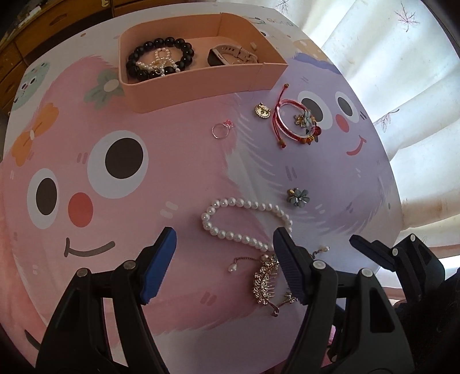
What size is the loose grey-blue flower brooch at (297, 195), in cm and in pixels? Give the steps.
Real span ≈ 1.9 cm
Edges: (297, 207), (298, 188)
Span in pixels = sqrt((298 - 297)^2 + (207 - 188)^2) = 19 px
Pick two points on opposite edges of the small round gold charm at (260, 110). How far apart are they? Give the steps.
Real span ≈ 2.0 cm
Edges: (255, 106), (269, 117)
Span in pixels = sqrt((269 - 255)^2 + (117 - 106)^2) = 18 px
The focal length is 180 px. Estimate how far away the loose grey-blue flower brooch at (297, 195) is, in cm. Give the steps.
Distance = focal length * real span / span in pixels = 180 * 1.9 / 19 = 18.0 cm
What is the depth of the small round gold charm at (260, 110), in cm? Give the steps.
Distance = focal length * real span / span in pixels = 180 * 2.0 / 18 = 20.0 cm
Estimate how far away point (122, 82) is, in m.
0.117
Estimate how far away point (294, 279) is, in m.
0.074
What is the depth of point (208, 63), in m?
0.194
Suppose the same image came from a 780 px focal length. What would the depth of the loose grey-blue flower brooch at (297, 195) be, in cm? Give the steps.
Distance = focal length * real span / span in pixels = 780 * 1.9 / 19 = 78.0 cm
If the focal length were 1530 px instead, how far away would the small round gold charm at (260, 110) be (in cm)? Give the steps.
Distance = focal length * real span / span in pixels = 1530 * 2.0 / 18 = 170.0 cm
